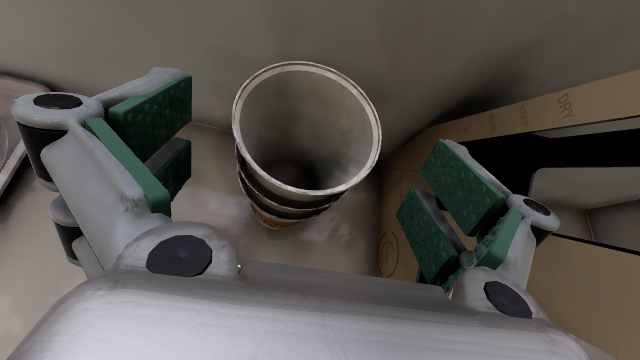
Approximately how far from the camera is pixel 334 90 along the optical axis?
0.578ft

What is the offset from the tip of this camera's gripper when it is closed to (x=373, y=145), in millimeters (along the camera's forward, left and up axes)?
(31, -36, 10)

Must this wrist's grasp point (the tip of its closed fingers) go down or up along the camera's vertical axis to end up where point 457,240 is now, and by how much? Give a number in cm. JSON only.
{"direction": "down", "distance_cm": 3.7}

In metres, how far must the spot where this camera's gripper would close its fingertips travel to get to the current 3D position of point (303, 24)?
0.12

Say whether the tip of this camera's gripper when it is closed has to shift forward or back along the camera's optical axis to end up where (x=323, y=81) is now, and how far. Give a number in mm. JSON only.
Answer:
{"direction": "forward", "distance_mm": 44}

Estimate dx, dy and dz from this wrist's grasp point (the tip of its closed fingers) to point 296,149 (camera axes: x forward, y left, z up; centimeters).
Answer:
(12.0, 1.9, 1.8)

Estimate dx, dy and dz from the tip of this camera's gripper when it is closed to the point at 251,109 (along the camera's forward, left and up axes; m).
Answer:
(0.036, 0.039, 0.033)

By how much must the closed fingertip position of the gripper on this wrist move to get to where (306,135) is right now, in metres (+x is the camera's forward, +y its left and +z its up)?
(0.098, 0.008, 0.027)

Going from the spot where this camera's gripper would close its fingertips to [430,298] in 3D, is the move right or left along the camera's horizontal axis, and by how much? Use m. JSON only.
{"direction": "right", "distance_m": 0.024}

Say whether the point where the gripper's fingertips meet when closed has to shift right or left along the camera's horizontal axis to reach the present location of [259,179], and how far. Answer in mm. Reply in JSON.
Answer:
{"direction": "left", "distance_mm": 32}

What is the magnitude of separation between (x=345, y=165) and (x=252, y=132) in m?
0.07

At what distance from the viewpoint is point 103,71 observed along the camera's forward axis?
0.27 meters

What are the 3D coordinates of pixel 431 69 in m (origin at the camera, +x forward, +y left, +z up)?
(0.217, -0.093, 0.092)

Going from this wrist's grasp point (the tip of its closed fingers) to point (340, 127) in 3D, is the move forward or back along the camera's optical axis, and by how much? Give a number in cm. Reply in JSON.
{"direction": "forward", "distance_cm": 6.7}

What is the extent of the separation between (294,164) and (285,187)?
14.2 centimetres

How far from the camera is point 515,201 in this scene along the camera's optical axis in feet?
0.28

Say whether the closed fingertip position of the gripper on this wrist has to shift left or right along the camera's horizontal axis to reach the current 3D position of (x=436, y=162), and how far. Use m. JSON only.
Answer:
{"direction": "right", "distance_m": 0.059}

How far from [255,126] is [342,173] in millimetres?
72

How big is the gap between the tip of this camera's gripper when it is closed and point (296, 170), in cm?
14.4

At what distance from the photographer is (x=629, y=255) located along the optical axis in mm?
110
